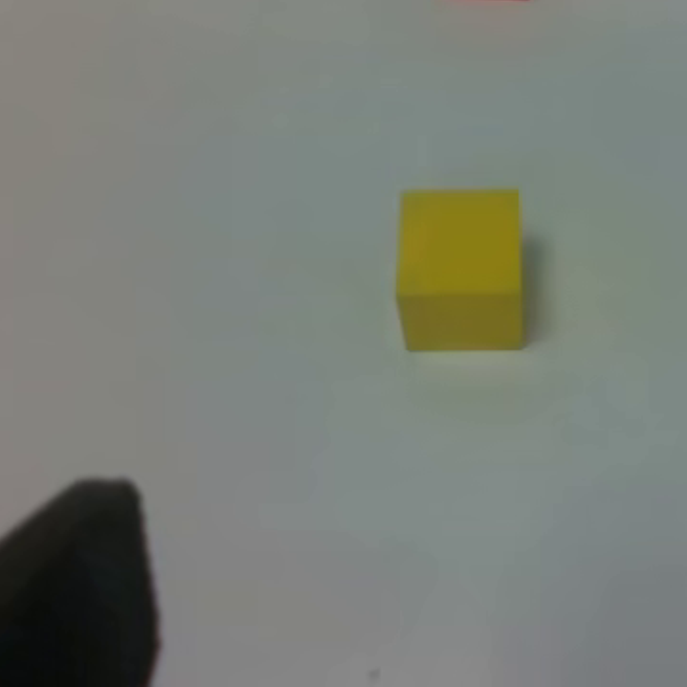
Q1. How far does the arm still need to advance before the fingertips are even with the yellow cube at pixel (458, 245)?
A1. 23.1 centimetres

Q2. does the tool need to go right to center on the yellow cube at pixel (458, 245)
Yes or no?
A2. no

